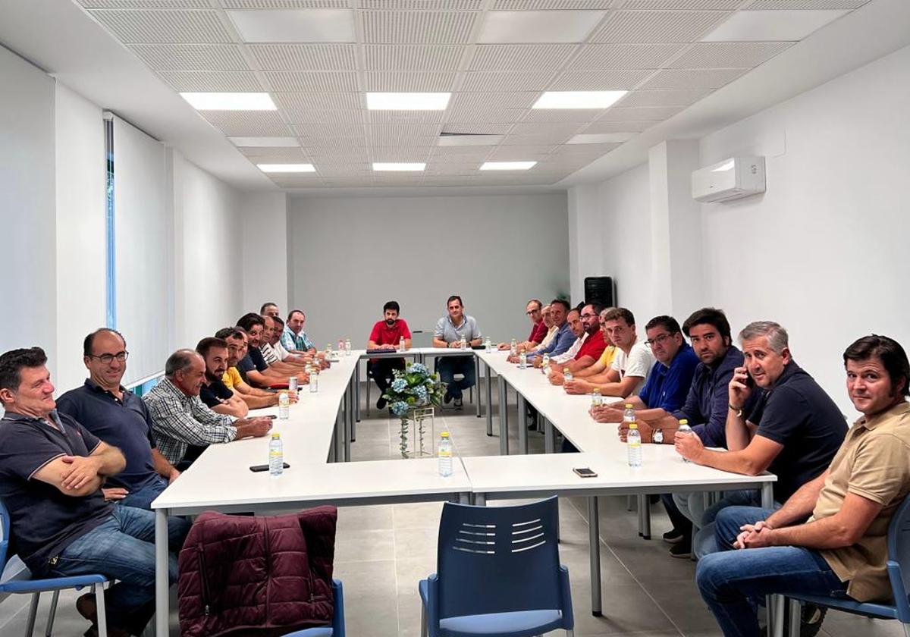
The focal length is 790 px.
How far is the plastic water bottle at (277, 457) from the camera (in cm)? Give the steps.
Opposite edges: (276, 432), (277, 476)
True span across the line of sight ≈ 17.3 cm
Span in pixels = √((277 - 276)² + (476 - 432)²) = 44 px
Distance = focal length × true span / span in pixels = 790 × 17.3 / 44 = 310.6 cm
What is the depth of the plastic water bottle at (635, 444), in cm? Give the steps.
Opposite edges: (633, 421), (635, 467)
True span across the line of sight ≈ 18.2 cm
Span in pixels = √((635 - 633)² + (467 - 421)²) = 46 px
Distance = focal length × true span / span in pixels = 790 × 18.2 / 46 = 312.6 cm
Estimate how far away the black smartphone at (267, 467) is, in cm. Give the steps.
Opposite edges: (249, 469), (289, 465)
True span across the line of sight ≈ 16.7 cm
Span in pixels = √((289 - 249)² + (469 - 465)²) = 40 px
Distance = focal length × true span / span in pixels = 790 × 16.7 / 40 = 329.8 cm
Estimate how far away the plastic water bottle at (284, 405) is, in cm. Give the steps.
Opposite edges: (284, 392), (284, 419)
True span across the line of sight ≈ 16.3 cm
Span in pixels = 419 - 392 = 27 px
Distance = focal length × true span / span in pixels = 790 × 16.3 / 27 = 476.9 cm
